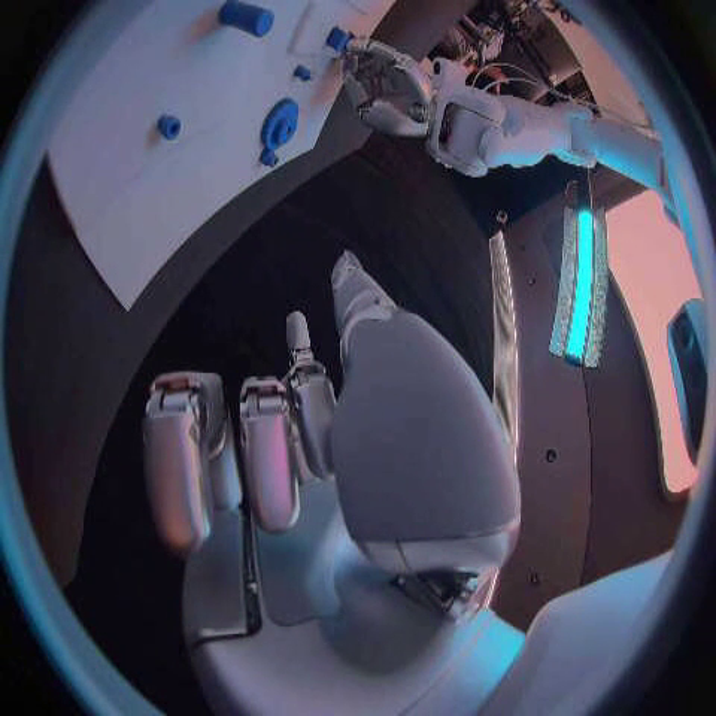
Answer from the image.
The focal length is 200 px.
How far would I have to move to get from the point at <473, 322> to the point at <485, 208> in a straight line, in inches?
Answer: The distance is about 67.7in.
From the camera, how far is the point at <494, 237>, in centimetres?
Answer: Its depth is about 235.0cm.
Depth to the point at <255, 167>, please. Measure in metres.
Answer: Depth: 0.215m.
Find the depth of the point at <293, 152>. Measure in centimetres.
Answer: 28.1cm from the camera.
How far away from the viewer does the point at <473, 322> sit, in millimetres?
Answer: Its depth is about 1608mm.
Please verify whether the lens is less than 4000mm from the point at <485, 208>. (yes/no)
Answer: Yes.
